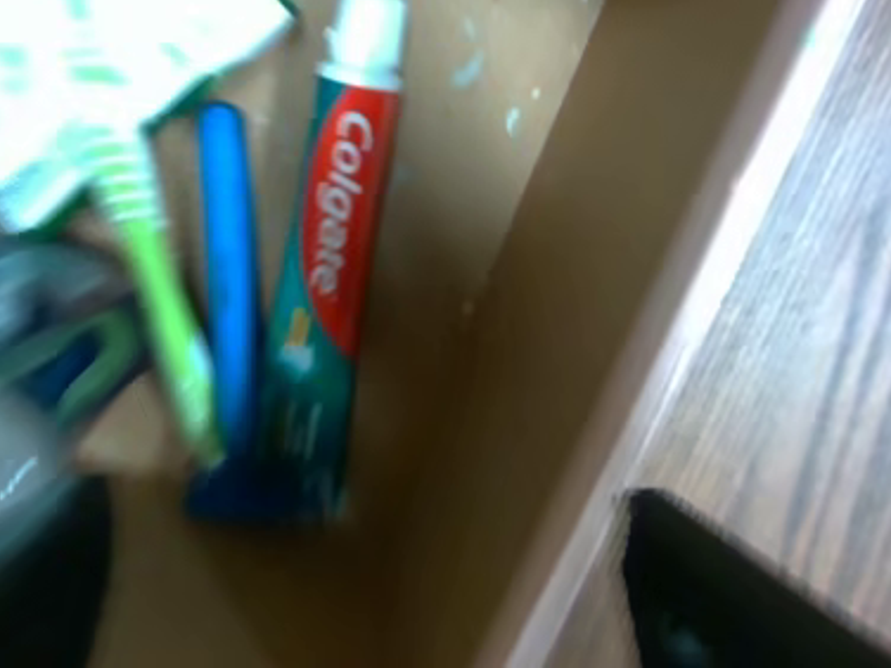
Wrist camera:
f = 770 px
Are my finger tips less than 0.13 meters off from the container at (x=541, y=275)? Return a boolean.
true

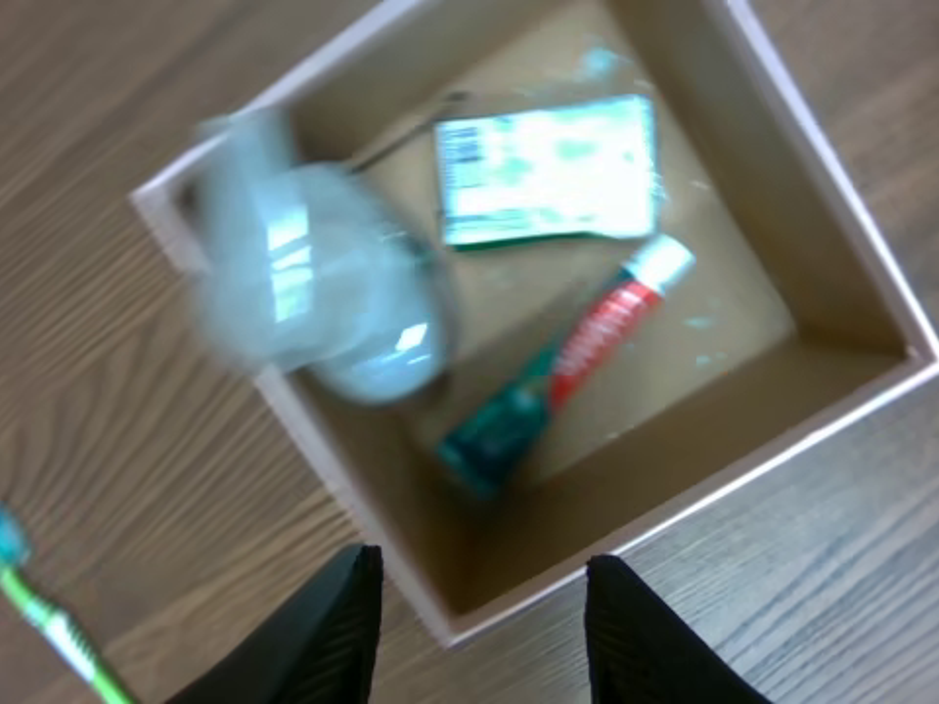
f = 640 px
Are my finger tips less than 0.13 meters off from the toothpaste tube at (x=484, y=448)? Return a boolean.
false

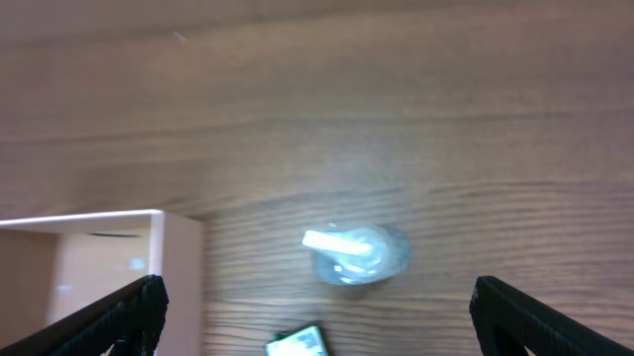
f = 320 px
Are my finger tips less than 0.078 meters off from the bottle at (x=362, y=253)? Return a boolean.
false

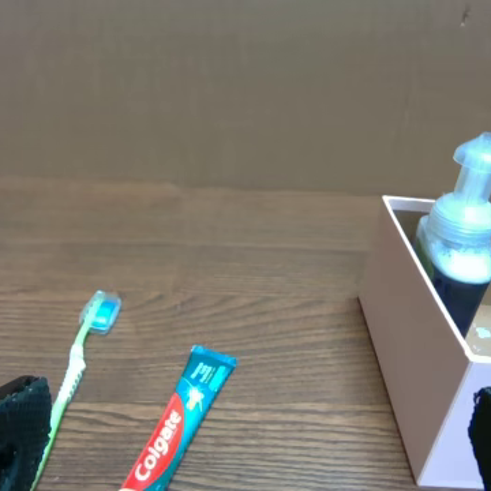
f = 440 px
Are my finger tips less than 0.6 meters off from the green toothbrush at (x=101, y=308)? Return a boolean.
true

